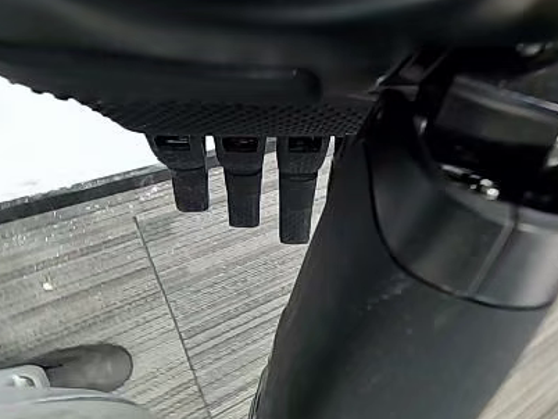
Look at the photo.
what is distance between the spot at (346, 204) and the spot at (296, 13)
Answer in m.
0.028
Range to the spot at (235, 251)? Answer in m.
0.672
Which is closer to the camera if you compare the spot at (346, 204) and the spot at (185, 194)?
spot at (346, 204)
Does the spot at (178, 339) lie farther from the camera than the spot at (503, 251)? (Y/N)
Y.
